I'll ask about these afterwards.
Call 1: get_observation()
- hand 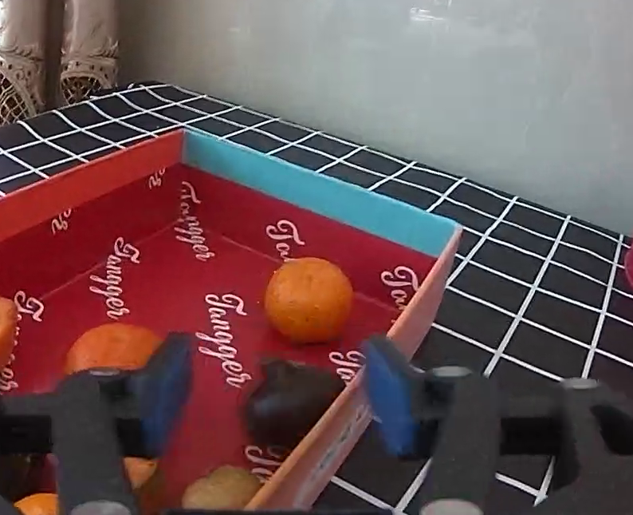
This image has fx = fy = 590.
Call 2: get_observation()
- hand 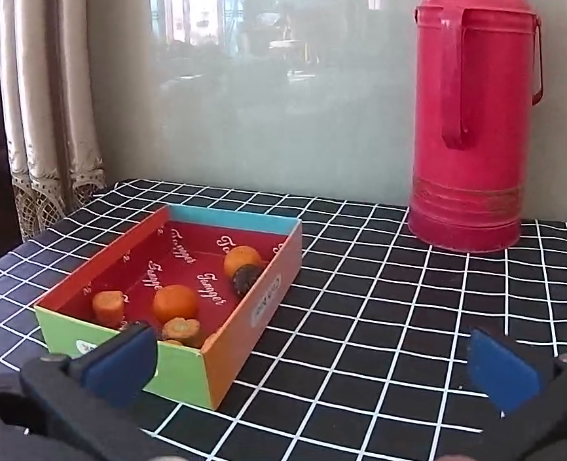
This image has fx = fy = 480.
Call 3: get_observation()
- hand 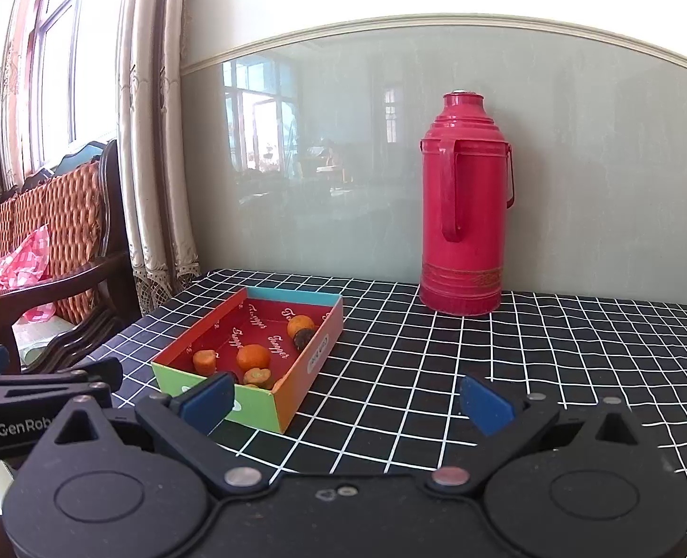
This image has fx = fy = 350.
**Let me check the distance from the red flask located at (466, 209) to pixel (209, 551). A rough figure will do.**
roughly 531 millimetres

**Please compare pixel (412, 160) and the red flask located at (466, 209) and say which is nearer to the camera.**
the red flask located at (466, 209)

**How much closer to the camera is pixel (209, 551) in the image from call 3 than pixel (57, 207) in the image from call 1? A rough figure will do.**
225 millimetres

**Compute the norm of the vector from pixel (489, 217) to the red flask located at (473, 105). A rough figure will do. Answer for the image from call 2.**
roughly 138 millimetres

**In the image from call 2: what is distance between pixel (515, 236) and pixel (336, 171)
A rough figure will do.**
roughly 295 millimetres

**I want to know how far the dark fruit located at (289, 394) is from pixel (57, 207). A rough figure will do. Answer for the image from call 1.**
roughly 144 millimetres

